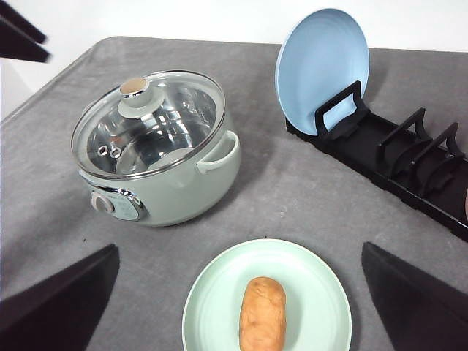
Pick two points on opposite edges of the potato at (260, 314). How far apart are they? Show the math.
True span: about 4.9 cm
Edges: (240, 314), (284, 314)
Span in the image = 284 - 240 = 44 px
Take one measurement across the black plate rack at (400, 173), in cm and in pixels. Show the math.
True span: about 12.9 cm
Edges: (375, 184), (422, 108)
Span in the image = sqrt((422 - 375)^2 + (184 - 108)^2) = 89 px
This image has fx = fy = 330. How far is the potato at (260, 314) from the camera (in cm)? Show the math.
Depth = focal length * true span / span in the image = 330 * 4.9 / 44 = 36.8 cm
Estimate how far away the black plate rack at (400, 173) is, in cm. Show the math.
Depth = focal length * true span / span in the image = 330 * 12.9 / 89 = 47.8 cm
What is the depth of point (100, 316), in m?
0.10
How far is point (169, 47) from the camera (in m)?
0.94
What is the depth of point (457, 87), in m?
0.61
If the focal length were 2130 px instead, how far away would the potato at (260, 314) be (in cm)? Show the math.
Depth = focal length * true span / span in the image = 2130 * 4.9 / 44 = 237.2 cm
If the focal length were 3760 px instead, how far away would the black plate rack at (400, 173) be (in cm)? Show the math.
Depth = focal length * true span / span in the image = 3760 * 12.9 / 89 = 545.0 cm
